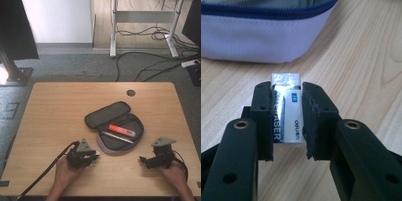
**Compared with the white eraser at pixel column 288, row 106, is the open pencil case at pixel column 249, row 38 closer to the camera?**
No

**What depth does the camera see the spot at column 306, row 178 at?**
Approximately 113 mm

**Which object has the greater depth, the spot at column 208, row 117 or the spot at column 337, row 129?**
The spot at column 208, row 117

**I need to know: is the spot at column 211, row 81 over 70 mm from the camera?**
Yes

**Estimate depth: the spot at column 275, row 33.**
Approximately 121 mm

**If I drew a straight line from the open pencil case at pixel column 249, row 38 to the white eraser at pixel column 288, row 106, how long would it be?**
Approximately 62 mm

